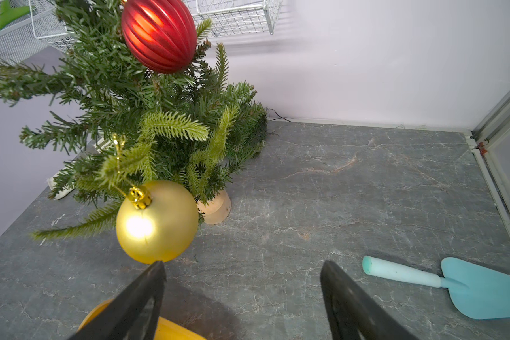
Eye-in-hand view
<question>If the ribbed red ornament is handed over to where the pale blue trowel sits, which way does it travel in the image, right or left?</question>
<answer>right</answer>
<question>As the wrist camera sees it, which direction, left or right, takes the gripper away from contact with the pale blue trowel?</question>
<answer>left</answer>
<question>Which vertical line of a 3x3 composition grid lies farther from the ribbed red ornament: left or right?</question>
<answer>right</answer>
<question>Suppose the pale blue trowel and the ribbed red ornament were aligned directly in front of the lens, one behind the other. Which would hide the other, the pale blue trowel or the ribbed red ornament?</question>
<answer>the ribbed red ornament</answer>
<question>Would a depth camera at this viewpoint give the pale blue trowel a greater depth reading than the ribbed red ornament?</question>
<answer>yes</answer>
